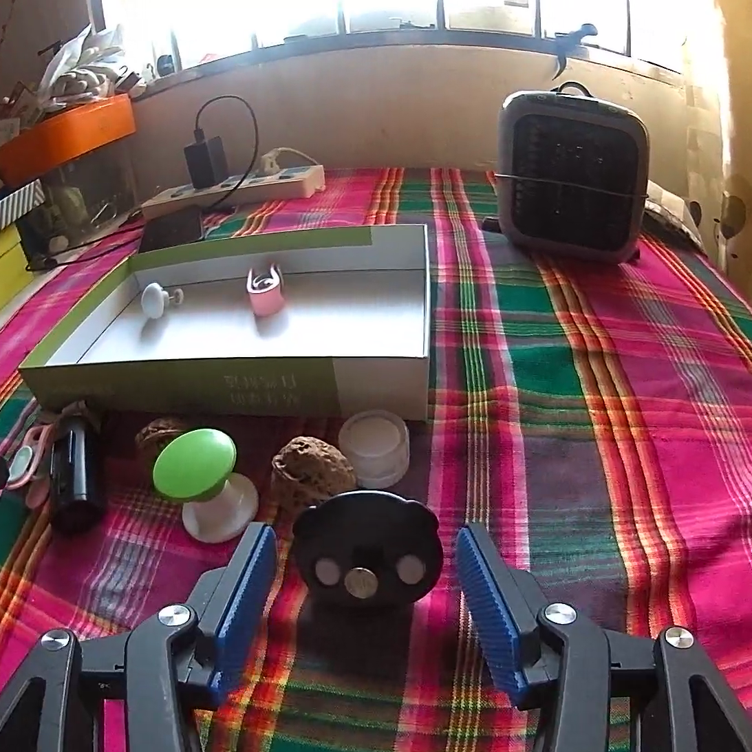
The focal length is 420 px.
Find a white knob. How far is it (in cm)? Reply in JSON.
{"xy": [155, 300], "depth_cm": 26.2}
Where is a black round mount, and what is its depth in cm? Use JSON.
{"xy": [365, 556], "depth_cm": 12.3}
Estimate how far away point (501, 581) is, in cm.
8.7
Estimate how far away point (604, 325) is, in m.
0.228
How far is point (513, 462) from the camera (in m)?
0.167
